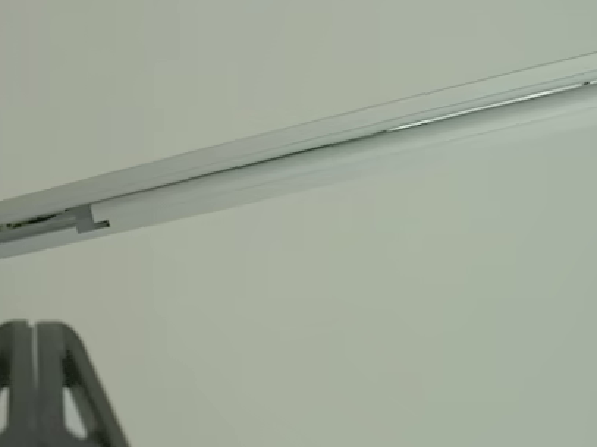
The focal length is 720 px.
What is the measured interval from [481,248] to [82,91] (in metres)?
0.484

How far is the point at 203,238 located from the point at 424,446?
453mm

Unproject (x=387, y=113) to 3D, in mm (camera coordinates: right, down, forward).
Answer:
(84, -109, 801)

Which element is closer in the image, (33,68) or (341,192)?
(33,68)

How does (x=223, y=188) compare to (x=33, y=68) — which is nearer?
(x=33, y=68)

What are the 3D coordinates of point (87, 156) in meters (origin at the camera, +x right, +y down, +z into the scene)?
(-0.209, -0.073, 0.725)

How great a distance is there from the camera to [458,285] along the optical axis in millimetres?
926

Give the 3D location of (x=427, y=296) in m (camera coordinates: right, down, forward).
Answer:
(0.145, 0.088, 0.924)

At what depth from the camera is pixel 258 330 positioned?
0.883 m

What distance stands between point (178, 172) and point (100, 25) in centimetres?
17.5

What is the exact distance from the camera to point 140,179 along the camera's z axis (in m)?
0.758

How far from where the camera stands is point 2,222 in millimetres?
730

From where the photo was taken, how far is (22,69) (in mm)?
663

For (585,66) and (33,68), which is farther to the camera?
(585,66)

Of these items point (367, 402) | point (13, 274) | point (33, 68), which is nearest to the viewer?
point (33, 68)

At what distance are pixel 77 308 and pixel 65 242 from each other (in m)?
0.084

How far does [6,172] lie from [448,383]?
613 mm

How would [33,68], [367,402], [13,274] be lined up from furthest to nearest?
[367,402] > [13,274] > [33,68]

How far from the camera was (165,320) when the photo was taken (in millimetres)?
838

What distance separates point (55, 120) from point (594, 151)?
567 millimetres

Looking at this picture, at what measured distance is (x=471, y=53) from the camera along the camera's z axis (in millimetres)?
803

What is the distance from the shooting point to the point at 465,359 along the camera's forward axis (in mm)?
983

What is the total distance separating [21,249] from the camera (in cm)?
74.7
